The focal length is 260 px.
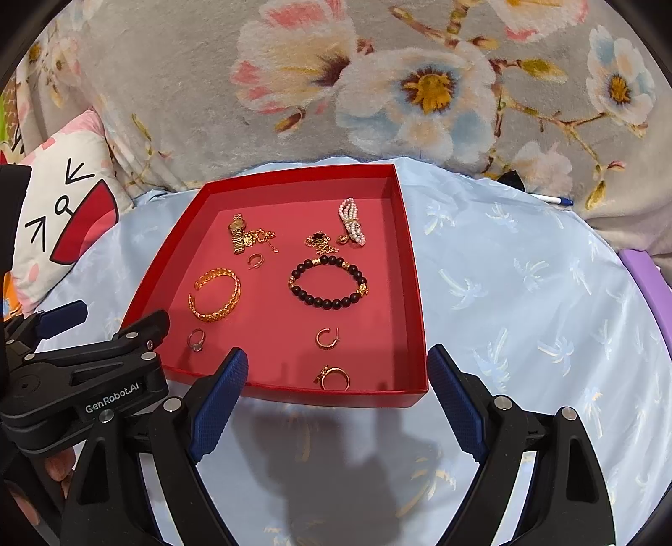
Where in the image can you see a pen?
(555, 200)

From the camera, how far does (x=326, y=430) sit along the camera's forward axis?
0.516 ft

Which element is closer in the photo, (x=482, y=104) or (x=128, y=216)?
(x=482, y=104)

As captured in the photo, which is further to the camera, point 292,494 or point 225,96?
point 225,96

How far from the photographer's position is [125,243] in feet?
1.024

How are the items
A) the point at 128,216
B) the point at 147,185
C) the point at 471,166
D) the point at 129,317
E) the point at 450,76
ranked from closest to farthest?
the point at 129,317 < the point at 450,76 < the point at 471,166 < the point at 128,216 < the point at 147,185

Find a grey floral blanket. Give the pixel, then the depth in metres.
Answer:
(378,84), 0.254 metres

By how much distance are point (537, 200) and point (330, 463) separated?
1.292 ft

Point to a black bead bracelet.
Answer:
[330, 282]

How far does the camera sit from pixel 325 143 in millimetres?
347

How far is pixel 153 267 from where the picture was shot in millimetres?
210

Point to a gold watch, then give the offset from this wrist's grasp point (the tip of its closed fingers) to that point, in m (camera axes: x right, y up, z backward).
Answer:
(238,235), offset (-0.112, 0.089, -0.147)

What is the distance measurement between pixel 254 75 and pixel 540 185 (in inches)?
17.97

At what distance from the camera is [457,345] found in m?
0.192

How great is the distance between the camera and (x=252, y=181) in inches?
11.49

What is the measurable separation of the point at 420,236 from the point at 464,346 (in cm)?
12.4

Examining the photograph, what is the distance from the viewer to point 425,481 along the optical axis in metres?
0.126

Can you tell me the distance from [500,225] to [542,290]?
0.295 feet

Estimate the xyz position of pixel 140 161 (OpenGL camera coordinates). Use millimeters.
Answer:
(-406, 248, -379)

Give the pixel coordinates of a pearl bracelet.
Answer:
(352, 223)

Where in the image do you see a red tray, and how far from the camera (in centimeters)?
[414,294], 17.2 centimeters

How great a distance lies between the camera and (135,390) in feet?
0.269

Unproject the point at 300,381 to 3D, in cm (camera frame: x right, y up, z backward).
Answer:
(-2.8, -7.3, -18.2)
